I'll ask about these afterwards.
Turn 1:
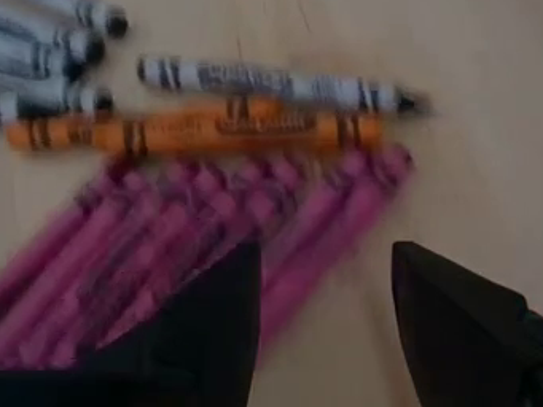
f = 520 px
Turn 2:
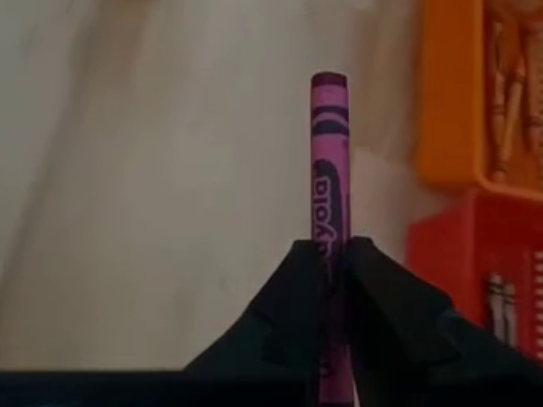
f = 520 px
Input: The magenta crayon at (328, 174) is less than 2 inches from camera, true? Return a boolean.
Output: False
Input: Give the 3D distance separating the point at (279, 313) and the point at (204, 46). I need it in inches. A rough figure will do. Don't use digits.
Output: Eight inches
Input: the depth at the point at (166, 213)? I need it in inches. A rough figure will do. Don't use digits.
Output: Nine inches
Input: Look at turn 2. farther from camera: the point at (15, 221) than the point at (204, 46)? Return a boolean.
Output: False
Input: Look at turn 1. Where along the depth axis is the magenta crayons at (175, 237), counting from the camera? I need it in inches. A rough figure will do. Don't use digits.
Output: Six inches
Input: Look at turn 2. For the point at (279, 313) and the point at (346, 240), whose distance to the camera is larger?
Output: The point at (346, 240)
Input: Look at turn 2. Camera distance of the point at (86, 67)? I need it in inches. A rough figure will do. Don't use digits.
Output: Nine inches
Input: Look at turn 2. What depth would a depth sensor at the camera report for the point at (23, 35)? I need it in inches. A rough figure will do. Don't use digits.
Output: Eight inches
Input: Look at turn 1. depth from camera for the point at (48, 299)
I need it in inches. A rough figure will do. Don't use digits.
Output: Six inches
